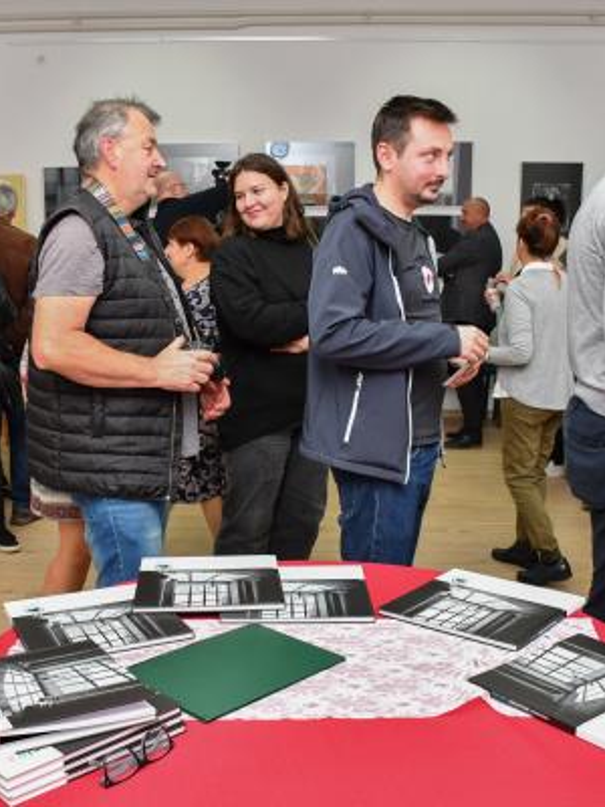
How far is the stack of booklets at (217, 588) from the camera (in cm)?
164.6
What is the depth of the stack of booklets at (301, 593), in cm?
160.6
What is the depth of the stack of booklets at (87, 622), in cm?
150.7
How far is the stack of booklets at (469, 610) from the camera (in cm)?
156.5
